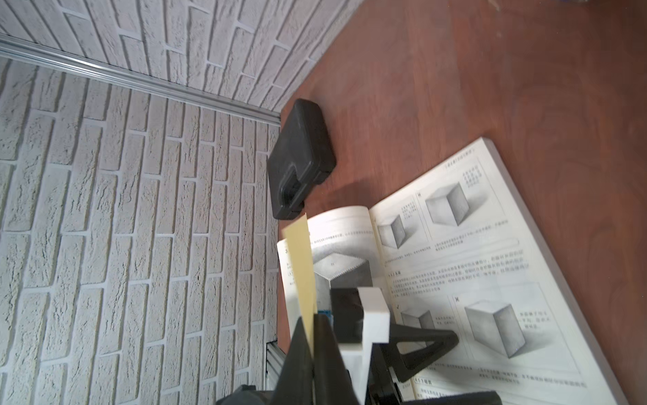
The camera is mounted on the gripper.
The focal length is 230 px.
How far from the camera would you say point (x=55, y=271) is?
Point (x=55, y=271) has a depth from the camera of 523 mm.

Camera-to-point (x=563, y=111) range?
The camera is separated from point (x=563, y=111) by 197 mm.

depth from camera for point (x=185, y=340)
Looking through the camera, point (x=185, y=340) is about 632 mm away.

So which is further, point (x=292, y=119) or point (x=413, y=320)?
Comparing point (x=292, y=119) with point (x=413, y=320), the object at greater depth is point (x=292, y=119).

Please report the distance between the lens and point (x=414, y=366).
Measured from the camera, point (x=414, y=366) is 234 mm away.

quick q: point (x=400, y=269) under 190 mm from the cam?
no

